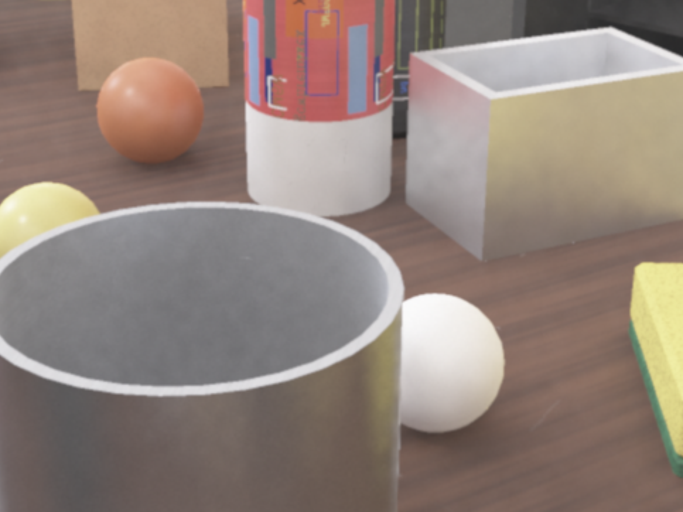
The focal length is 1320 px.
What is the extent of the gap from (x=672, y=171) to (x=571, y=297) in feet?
0.28

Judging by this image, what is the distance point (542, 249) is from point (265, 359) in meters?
0.20

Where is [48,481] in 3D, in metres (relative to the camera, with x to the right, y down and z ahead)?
(-0.056, 0.043, 0.256)

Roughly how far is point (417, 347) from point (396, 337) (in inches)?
3.84

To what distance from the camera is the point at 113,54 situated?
26.25 inches

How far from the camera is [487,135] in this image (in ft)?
1.56

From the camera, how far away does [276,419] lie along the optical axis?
0.25 m

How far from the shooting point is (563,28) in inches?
63.65

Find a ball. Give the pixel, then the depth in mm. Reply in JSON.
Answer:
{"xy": [447, 364], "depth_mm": 367}

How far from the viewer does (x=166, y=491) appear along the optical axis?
9.79 inches

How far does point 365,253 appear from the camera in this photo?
0.30m

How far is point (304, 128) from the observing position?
0.52 m

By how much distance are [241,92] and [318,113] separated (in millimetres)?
168

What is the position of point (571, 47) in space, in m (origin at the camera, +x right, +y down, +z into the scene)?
(0.096, -0.086, 0.544)

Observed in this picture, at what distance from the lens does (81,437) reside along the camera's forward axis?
0.25m
